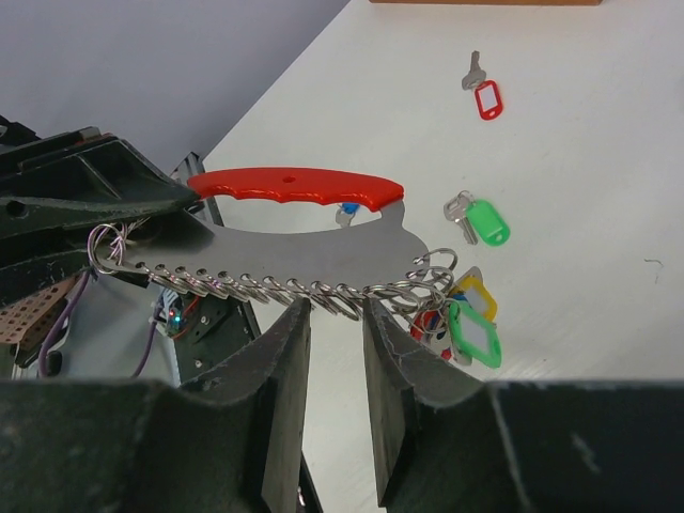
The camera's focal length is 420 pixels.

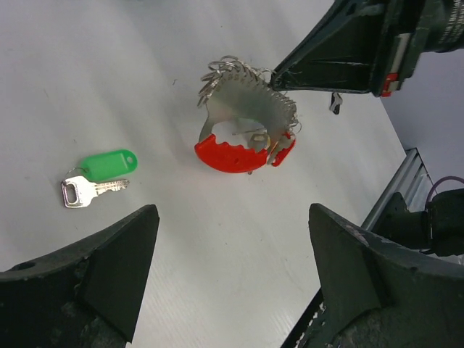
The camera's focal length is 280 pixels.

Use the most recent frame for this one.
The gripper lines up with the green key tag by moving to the left.
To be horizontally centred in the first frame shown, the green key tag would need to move left.
